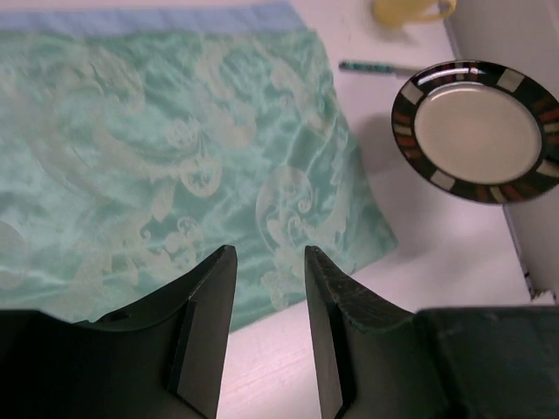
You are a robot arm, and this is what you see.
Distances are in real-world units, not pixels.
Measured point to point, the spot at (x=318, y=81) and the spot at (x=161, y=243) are 32.4 centimeters apart.
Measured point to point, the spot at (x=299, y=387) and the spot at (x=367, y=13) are 60.1 centimeters apart.
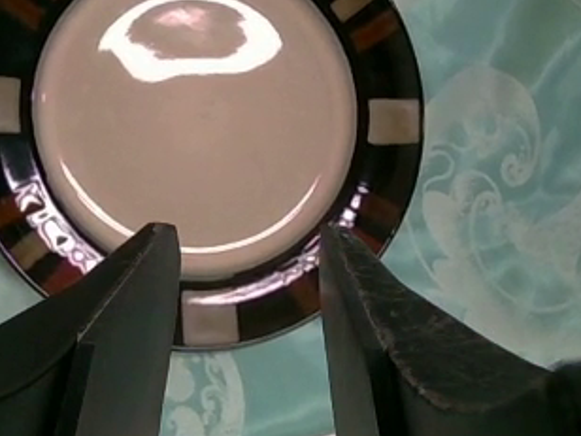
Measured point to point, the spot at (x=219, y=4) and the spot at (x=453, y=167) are 15.3 centimeters apart.
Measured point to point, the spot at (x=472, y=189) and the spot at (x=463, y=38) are 8.4 centimeters apart.
